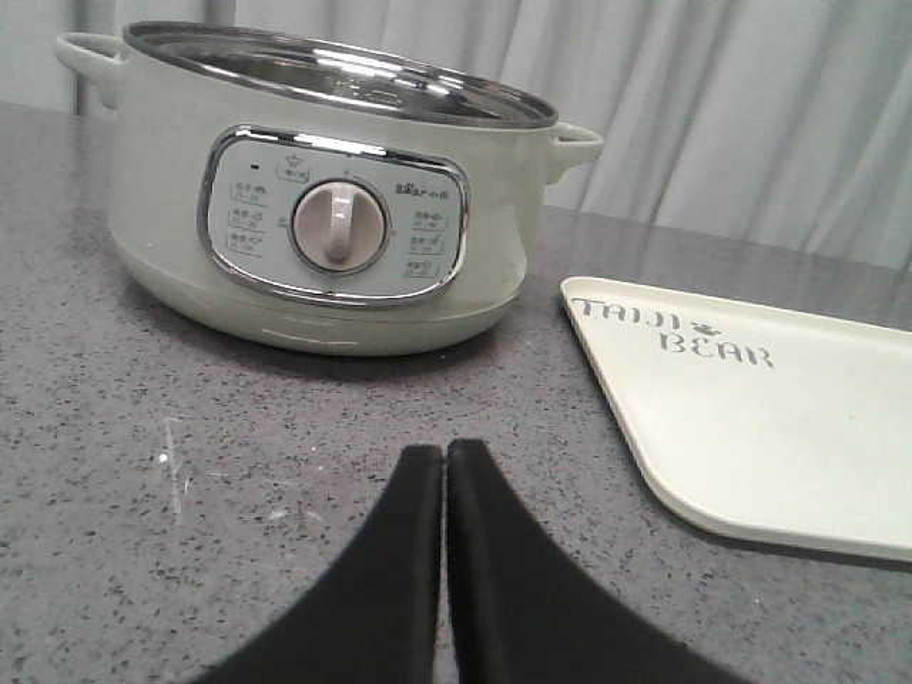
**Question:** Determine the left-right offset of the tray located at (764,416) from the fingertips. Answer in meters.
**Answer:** 0.187 to the right

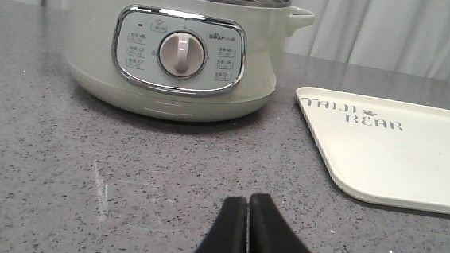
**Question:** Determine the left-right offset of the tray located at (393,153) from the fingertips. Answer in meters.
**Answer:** 0.171 to the right

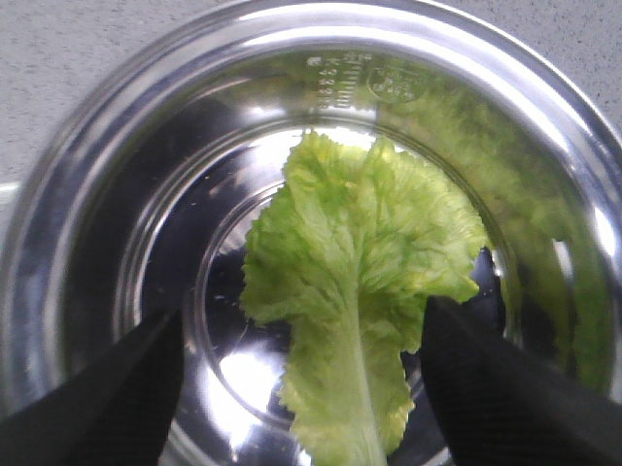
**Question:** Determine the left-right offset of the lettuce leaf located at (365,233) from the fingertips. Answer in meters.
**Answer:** 0.035 to the right

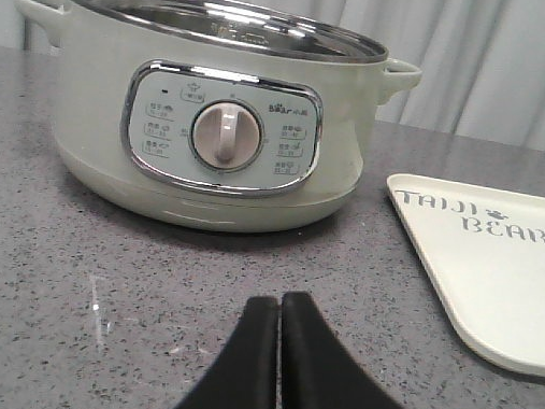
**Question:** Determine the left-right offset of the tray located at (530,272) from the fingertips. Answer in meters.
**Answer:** 0.199 to the right

